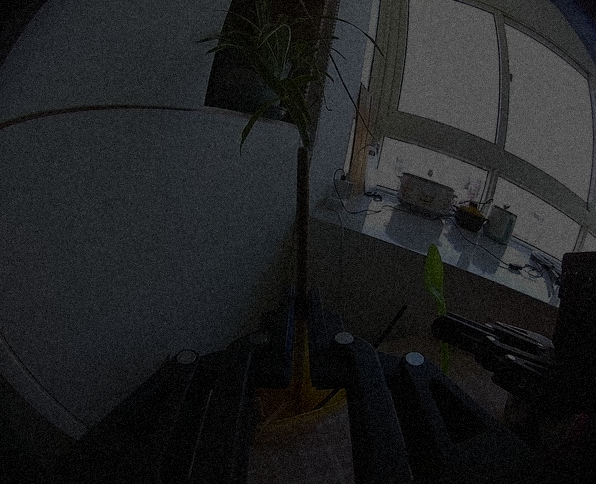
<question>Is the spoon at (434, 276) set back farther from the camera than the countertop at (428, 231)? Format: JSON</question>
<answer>{"result": false}</answer>
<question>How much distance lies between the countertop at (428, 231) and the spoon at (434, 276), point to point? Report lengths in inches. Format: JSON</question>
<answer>{"result_in": 23.6}</answer>
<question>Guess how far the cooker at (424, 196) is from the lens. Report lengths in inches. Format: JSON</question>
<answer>{"result_in": 32.1}</answer>
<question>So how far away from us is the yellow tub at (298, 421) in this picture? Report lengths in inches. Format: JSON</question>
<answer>{"result_in": 6.3}</answer>
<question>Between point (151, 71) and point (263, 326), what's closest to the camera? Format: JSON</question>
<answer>{"result": "point (263, 326)"}</answer>
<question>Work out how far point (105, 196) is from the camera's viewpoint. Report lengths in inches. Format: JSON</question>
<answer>{"result_in": 6.4}</answer>
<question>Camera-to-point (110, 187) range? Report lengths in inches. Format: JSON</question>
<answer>{"result_in": 6.5}</answer>
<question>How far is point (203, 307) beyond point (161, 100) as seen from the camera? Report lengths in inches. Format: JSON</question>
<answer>{"result_in": 7.1}</answer>
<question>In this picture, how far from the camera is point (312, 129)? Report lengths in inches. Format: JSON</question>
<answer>{"result_in": 18.9}</answer>
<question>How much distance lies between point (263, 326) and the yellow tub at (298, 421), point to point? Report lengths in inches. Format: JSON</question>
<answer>{"result_in": 6.1}</answer>
